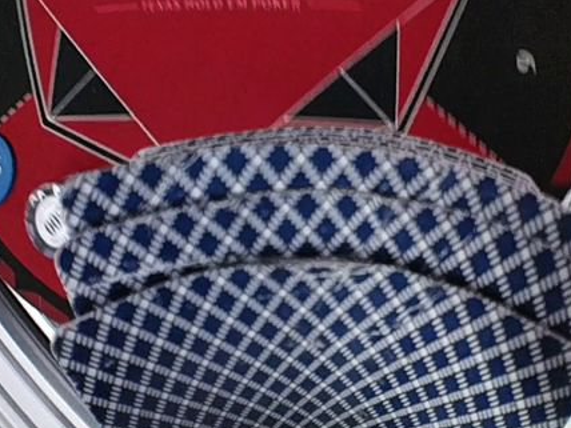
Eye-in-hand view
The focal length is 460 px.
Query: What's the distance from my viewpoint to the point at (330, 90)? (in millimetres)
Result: around 235 mm
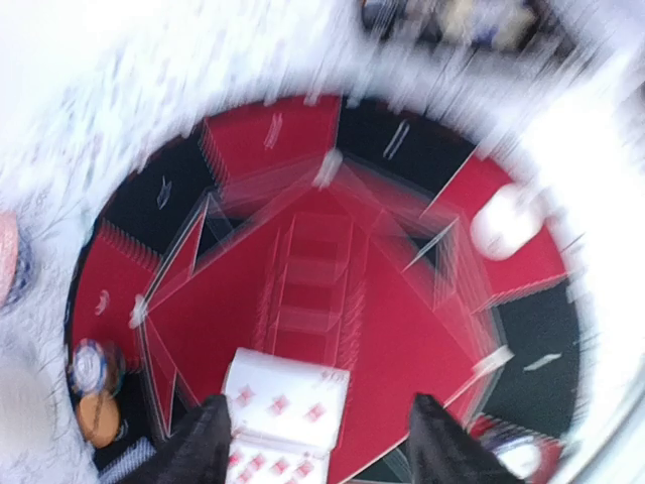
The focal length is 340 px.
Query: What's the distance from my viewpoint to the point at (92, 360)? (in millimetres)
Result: around 221 mm
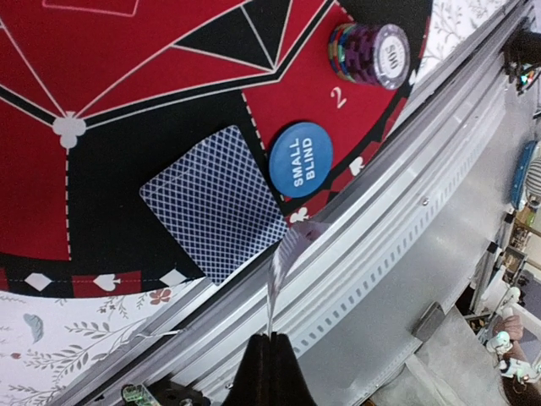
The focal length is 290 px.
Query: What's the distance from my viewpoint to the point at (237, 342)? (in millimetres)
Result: around 223 mm
